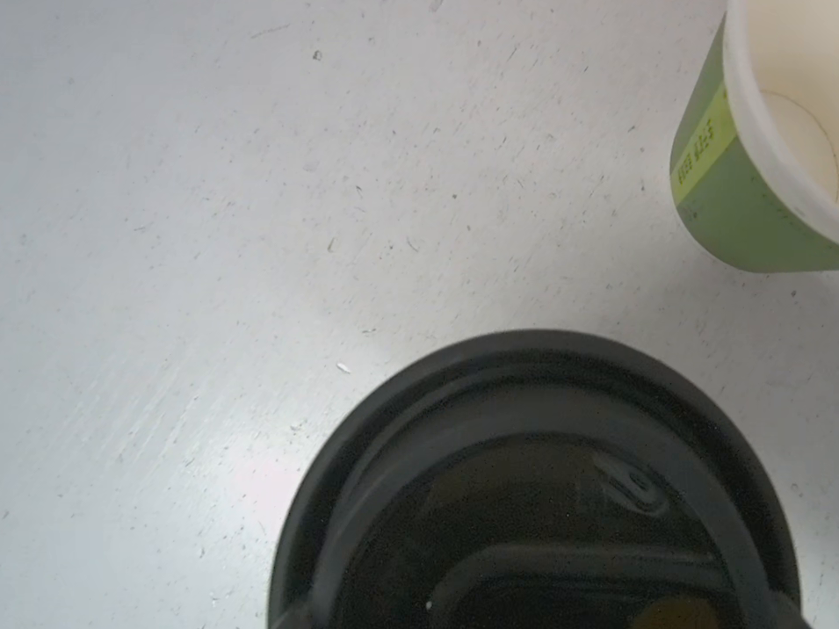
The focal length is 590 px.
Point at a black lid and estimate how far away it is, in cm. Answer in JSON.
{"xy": [529, 437], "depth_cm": 8.2}
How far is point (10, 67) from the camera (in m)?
0.222
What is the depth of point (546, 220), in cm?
21.8
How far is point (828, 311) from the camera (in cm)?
21.7
